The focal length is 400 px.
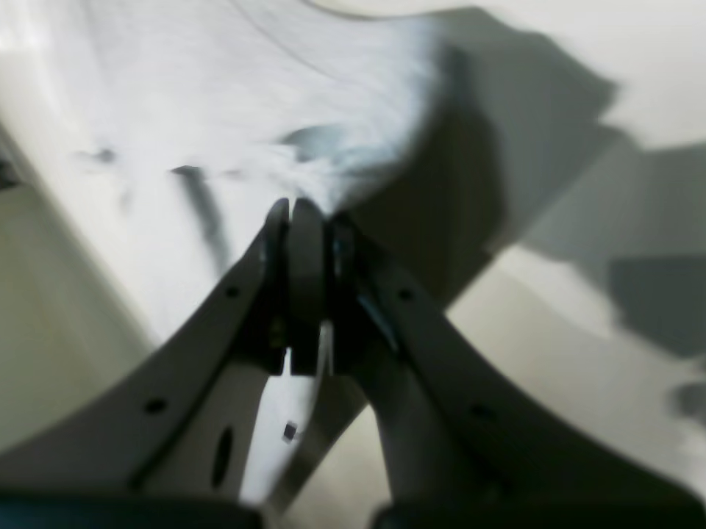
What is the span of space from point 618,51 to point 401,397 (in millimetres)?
116

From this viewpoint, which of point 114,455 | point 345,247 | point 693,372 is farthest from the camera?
point 693,372

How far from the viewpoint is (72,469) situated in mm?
44

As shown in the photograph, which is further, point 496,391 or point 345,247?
point 345,247

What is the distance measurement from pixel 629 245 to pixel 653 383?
0.048 m

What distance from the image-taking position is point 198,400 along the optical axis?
5.7cm

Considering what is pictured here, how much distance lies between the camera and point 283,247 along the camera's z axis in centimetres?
9.6

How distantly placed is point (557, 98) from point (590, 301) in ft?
0.224

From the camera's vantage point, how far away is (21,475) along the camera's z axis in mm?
42

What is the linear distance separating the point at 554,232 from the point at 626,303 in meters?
0.031

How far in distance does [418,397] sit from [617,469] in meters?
0.026

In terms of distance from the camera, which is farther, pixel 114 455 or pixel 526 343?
pixel 526 343

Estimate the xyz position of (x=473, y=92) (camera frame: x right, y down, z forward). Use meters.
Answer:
(0.042, -0.061, 0.146)

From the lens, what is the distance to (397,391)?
0.242ft

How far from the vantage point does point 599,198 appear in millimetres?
134

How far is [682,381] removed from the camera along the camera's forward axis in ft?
0.449

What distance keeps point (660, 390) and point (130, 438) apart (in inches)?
6.31

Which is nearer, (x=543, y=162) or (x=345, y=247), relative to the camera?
(x=345, y=247)

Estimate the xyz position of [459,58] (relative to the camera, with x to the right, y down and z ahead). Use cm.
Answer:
(3.6, -7.1, 14.3)

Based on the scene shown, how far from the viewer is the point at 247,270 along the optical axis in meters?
0.088

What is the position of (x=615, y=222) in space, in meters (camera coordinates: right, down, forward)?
(0.082, -0.013, 0.134)

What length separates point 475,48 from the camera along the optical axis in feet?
0.462

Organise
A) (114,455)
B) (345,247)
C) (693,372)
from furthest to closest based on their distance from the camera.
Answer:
1. (693,372)
2. (345,247)
3. (114,455)
